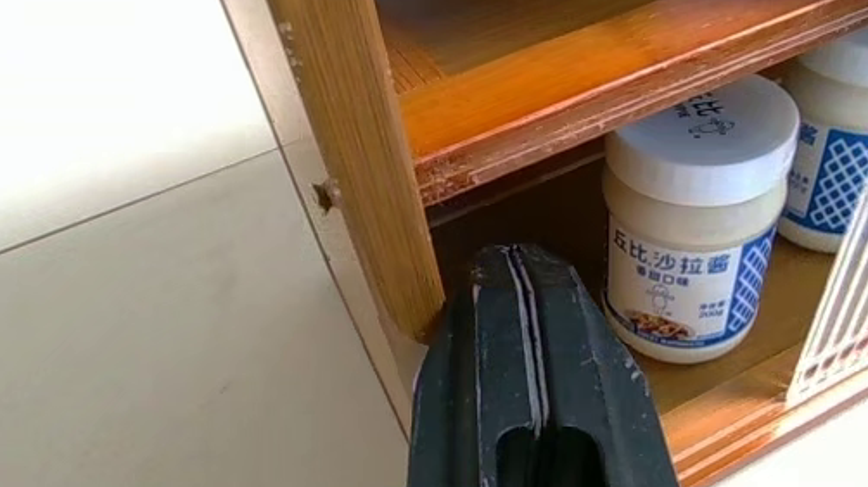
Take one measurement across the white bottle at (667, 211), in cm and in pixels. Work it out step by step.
Real size ~ 4.7 cm
Edges: (605, 201), (772, 229)
Apparent size = sqrt((772 - 605)**2 + (229 - 201)**2) = 169 px
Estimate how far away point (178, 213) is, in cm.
37.5
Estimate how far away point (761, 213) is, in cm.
18.3
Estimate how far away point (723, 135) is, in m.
0.176
